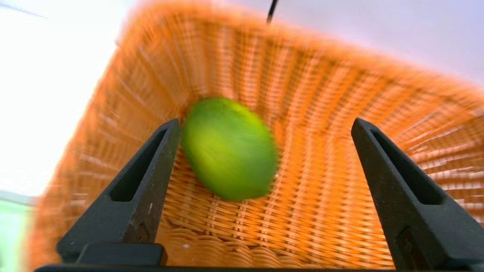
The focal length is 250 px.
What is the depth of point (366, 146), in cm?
10.8
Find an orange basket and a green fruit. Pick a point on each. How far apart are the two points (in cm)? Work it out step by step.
Orange basket: at (199, 52), depth ≈ 19.6 cm
Green fruit: at (227, 140), depth ≈ 17.1 cm
Difference across the image ≈ 7.5 cm
Depth difference = 19.6 − 17.1 = 2.5 cm
Straight-line distance = √(difference across the image² + depth difference²) = √(7.5² + 2.5²) = 7.9 cm
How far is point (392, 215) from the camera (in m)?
0.086
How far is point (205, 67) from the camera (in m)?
0.209
